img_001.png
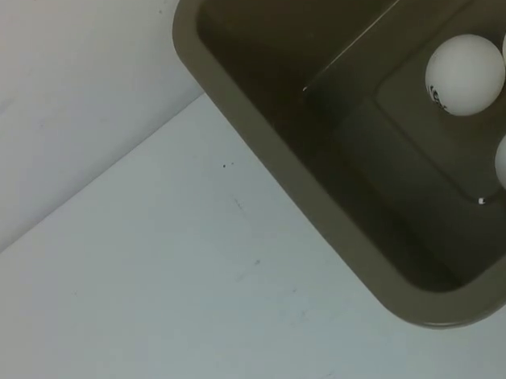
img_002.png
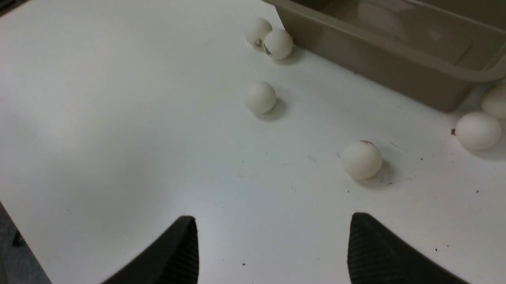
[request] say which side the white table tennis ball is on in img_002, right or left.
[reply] right
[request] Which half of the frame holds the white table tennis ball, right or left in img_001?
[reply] right
